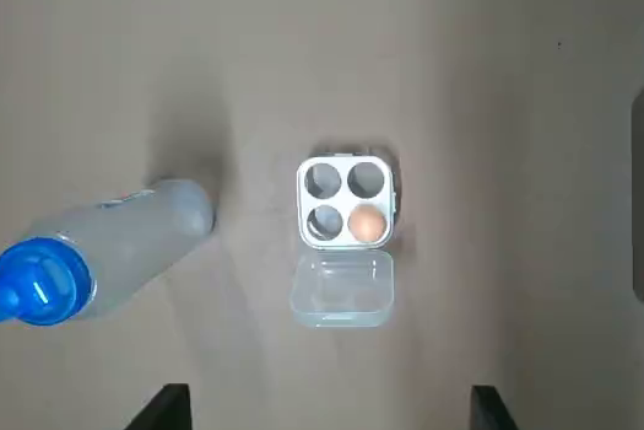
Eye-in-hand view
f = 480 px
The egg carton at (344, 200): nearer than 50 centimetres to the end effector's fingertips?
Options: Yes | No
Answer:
Yes
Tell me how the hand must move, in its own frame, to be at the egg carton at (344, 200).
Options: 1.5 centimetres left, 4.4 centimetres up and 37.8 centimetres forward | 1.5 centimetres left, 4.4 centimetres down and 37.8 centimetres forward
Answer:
1.5 centimetres left, 4.4 centimetres up and 37.8 centimetres forward
